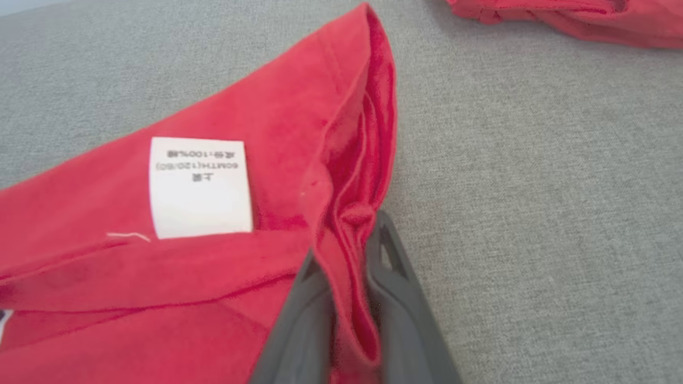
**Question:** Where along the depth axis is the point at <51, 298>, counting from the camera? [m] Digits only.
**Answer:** 0.140

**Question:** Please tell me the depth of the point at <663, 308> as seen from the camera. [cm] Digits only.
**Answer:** 12.5

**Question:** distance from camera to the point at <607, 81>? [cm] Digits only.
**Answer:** 19.1

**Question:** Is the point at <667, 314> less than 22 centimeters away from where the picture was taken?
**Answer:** yes

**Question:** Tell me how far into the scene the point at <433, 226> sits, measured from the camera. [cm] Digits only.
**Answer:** 15.5

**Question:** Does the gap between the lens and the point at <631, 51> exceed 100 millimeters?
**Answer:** yes

